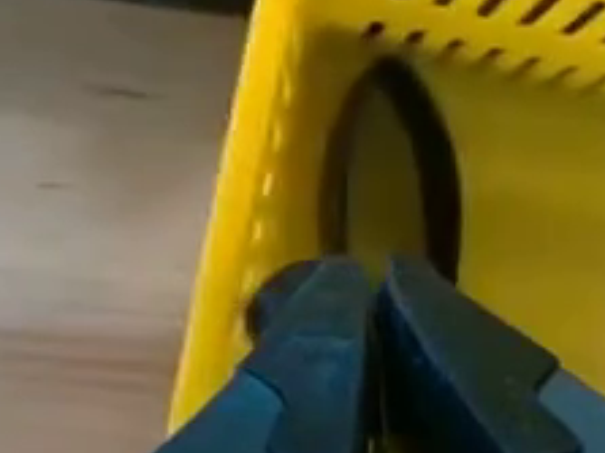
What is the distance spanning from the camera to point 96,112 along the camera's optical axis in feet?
0.542

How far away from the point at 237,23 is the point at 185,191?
3.4 cm

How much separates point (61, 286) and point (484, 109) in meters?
0.087

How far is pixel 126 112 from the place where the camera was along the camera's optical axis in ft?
0.544

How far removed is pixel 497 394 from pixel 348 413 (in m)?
0.012

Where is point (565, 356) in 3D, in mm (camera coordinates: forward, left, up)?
(173, -51, -25)

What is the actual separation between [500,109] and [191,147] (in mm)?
60

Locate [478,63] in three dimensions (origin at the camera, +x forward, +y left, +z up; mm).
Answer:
(163, -33, 31)

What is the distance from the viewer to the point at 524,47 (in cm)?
15.2

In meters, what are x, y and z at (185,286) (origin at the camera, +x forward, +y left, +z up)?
(0.168, 0.022, -0.011)

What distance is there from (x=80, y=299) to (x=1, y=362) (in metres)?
0.018

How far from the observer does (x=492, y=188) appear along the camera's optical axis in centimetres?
16.9

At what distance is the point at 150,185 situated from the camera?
16.7 centimetres

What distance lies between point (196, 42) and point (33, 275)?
0.053m

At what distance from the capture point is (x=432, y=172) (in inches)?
6.46

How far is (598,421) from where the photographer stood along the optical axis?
0.219 feet

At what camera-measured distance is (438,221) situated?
0.165 m

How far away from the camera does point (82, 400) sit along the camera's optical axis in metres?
0.166
